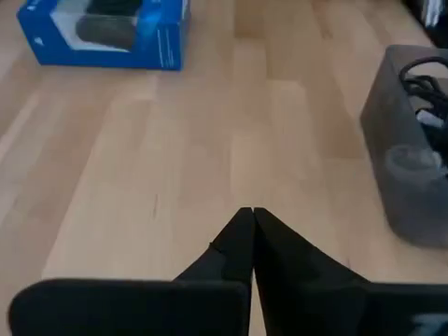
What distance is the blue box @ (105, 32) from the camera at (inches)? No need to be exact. 14
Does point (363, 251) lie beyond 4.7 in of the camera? Yes
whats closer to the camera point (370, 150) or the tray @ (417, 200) tray @ (417, 200)
